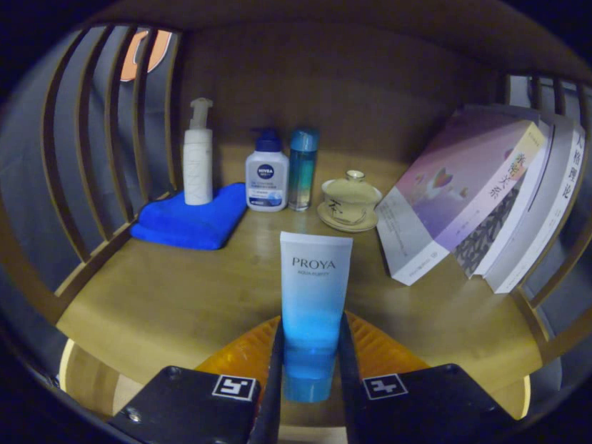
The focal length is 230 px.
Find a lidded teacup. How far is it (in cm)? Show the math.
Location: (350, 199)
Edges: (323, 196), (375, 205)
Apparent size = √((375 - 323)² + (205 - 196)²) = 53 px
True size ≈ 6.7 cm
Depth = focal length × true size / apparent size = 230 × 6.7 / 53 = 29.1 cm
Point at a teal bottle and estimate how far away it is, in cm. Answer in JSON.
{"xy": [302, 168], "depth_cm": 31.6}
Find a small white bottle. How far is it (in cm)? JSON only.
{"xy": [266, 179], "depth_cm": 30.5}
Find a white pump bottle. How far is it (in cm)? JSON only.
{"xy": [198, 153], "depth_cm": 27.9}
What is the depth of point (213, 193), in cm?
34.7
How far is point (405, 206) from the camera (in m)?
0.272
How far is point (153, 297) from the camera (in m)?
0.169
